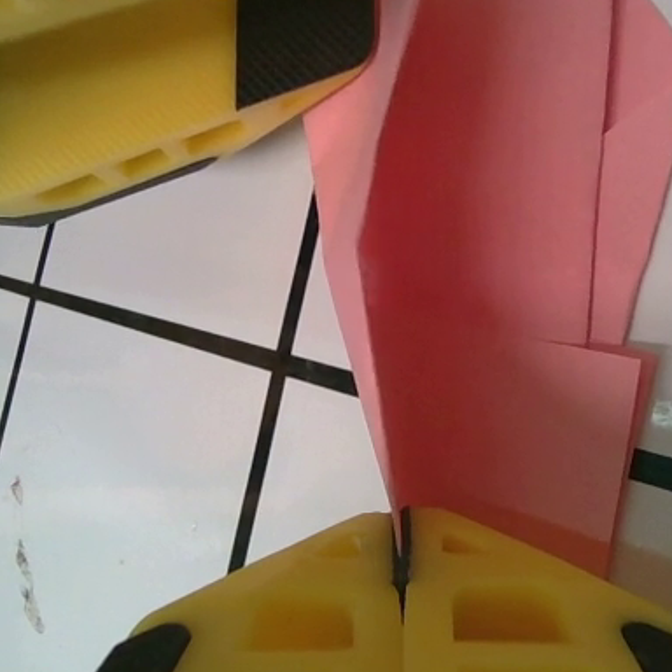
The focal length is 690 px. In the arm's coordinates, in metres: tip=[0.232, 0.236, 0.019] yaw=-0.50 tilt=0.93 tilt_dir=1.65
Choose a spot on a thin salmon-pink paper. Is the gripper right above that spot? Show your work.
Thin salmon-pink paper: at (471, 170)
Where the gripper would land: (447, 545)
Gap right in the image ≈ 0.011 m
Gap up in the image ≈ 0.054 m
Image right, in the arm's axes = (cos(yaw), sin(yaw)) = (cos(-0.50), sin(-0.50)) = (0.878, -0.479)
Image up, in the arm's axes = (-sin(yaw), cos(yaw)) = (0.479, 0.878)
Move = gap right × image right + gap up × image up = 0.011 × (0.878, -0.479) + 0.054 × (0.479, 0.878) = (0.036, 0.042) m
New position = tip + move = (0.232, 0.236) + (0.036, 0.042) = (0.268, 0.278) m
Distance to move = √(0.036² + 0.042²) = 0.055 m
Lined up (within 0.02 m)? 0.055 ≥ 0.02, so no
